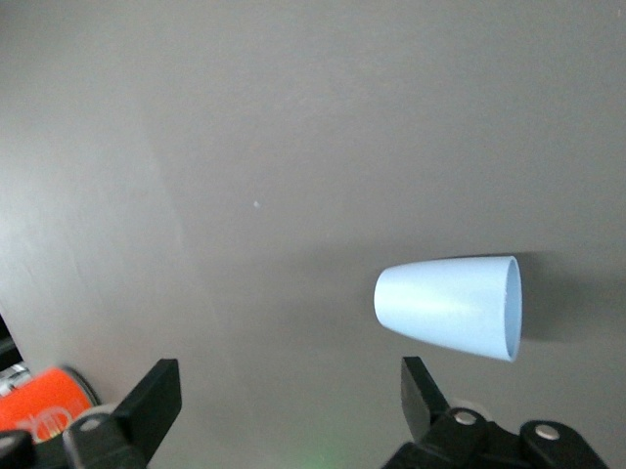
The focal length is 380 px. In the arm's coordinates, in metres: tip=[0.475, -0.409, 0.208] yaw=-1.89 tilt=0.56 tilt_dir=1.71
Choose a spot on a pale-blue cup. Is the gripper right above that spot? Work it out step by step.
Pale-blue cup: at (453, 303)
Where the gripper would land: (422, 238)
Offset right in the picture ~ 0.042 m
Offset up in the picture ~ -0.024 m
Picture right, in the arm's axes = (cos(yaw), sin(yaw)) = (cos(-1.89), sin(-1.89)) = (-0.314, -0.949)
Picture up, in the arm's axes = (-sin(yaw), cos(yaw)) = (0.949, -0.314)
Move = offset right * picture right + offset up * picture up = 0.042 * (-0.314, -0.949) + (-0.024) * (0.949, -0.314) = (-0.036, -0.032) m
New position = tip + move = (0.475, -0.409) + (-0.036, -0.032) = (0.439, -0.441) m
Distance to move = sqrt((-0.036)**2 + (-0.032)**2) = 0.048 m
Lined up (within 0.02 m)? 0.048 >= 0.02, so no
